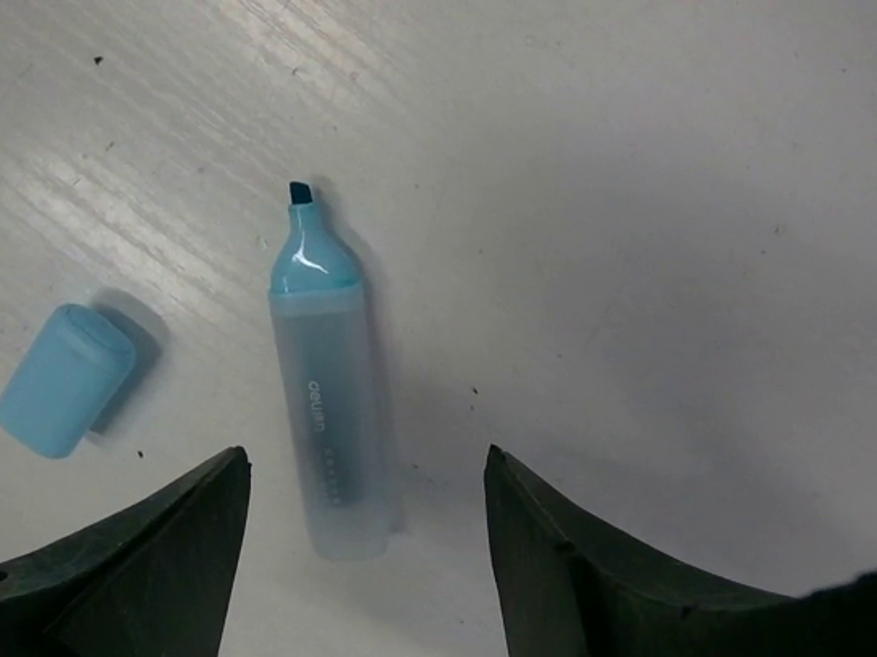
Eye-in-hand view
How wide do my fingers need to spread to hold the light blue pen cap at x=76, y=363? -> 23mm
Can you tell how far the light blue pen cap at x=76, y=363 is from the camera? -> 158mm
